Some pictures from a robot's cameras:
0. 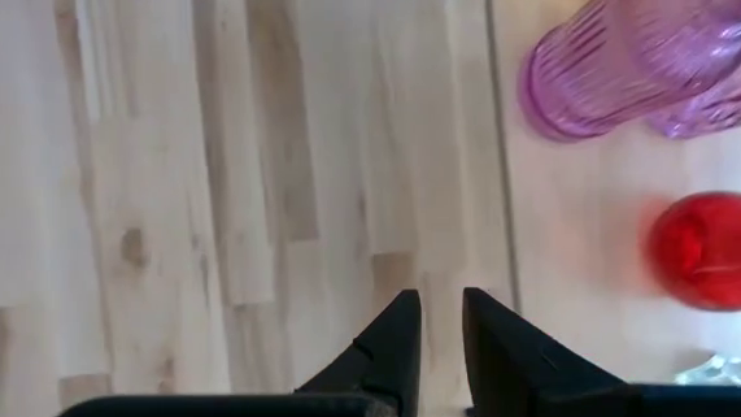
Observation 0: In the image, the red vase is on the right.
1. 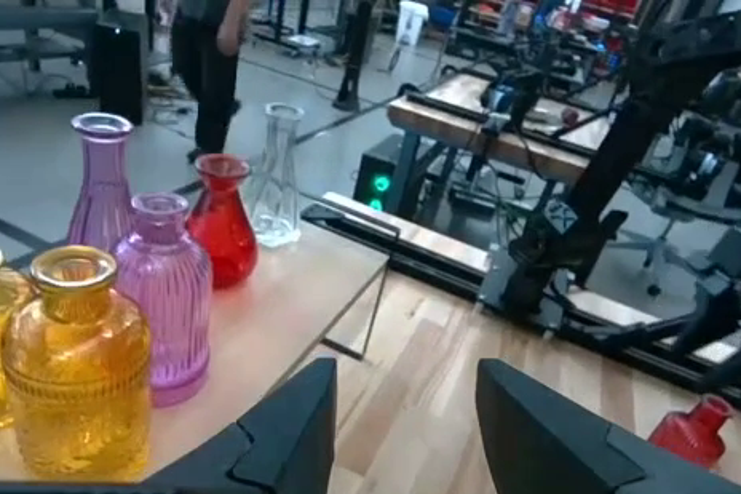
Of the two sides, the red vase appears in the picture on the left.
